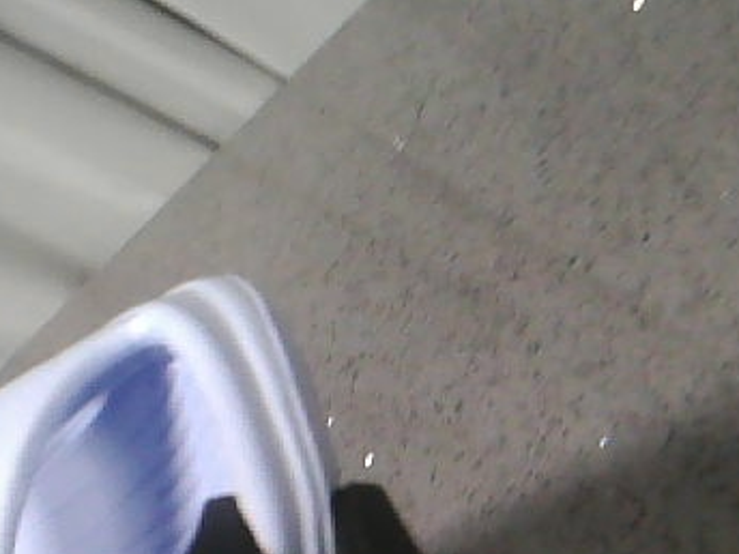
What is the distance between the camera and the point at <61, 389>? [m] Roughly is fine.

The point at <61, 389> sits about 0.16 metres away.

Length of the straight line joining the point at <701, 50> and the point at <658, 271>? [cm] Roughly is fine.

About 9 centimetres apart.

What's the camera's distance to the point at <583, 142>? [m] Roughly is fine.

The depth is 0.42 metres.

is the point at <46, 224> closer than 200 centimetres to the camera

yes

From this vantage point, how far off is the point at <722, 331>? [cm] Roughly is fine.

34 centimetres from the camera.

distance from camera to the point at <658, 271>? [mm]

It's 367 millimetres away.

